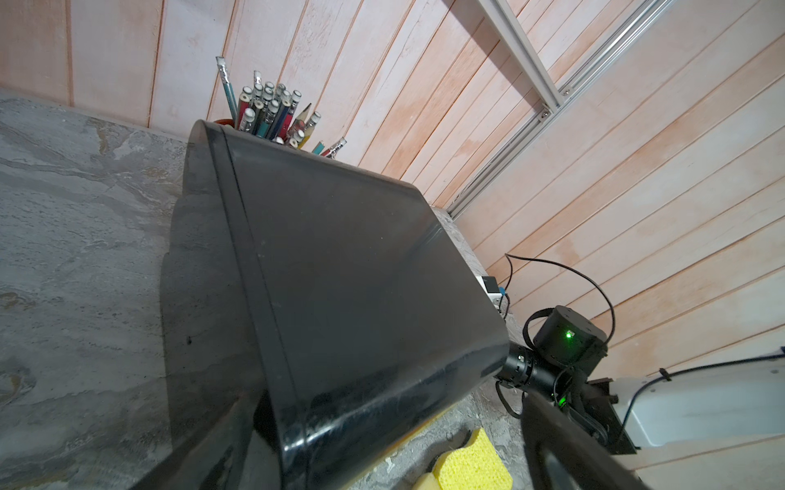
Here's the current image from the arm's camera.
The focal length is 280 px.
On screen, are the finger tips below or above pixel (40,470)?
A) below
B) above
B)

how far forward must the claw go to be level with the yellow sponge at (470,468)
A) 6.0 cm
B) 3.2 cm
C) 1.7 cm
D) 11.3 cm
D)

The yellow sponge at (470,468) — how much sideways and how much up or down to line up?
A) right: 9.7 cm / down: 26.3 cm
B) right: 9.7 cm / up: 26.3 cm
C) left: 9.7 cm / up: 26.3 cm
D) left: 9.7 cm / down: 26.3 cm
A)

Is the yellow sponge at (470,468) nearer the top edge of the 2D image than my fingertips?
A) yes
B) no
B)

